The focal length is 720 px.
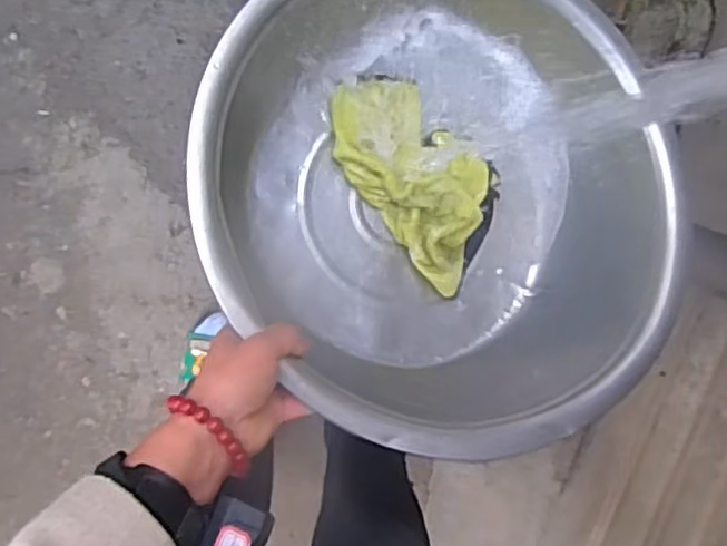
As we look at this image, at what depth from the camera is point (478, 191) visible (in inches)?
26.73

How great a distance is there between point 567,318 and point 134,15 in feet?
2.537

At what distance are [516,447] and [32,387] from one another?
854 mm

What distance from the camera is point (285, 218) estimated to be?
26.02 inches

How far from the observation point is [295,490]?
117.1 cm

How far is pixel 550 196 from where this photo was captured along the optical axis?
0.733m

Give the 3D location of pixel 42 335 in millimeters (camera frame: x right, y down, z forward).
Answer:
(-506, 97, 1121)

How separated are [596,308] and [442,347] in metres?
0.140

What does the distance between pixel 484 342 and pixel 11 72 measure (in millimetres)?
827

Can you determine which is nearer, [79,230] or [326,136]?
[326,136]

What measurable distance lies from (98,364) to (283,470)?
1.095ft

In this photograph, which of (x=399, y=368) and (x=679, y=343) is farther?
(x=679, y=343)

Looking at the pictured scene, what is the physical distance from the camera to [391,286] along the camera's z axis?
692 millimetres

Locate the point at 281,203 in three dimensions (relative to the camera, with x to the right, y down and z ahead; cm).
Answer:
(-7.7, -6.5, 65.9)

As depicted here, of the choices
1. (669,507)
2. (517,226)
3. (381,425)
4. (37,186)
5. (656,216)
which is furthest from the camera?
(37,186)

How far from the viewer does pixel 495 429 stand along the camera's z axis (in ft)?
1.848

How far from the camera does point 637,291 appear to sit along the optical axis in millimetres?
650

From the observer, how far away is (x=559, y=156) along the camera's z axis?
0.724 metres

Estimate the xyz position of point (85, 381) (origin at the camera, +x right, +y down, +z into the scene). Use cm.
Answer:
(-44.3, 16.9, 114.5)

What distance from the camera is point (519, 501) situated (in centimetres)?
111.9

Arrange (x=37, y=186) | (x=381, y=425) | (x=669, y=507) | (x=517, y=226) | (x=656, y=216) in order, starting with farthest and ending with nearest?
1. (x=37, y=186)
2. (x=669, y=507)
3. (x=517, y=226)
4. (x=656, y=216)
5. (x=381, y=425)

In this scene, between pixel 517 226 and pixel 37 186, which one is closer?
pixel 517 226

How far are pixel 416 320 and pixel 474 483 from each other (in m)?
0.525
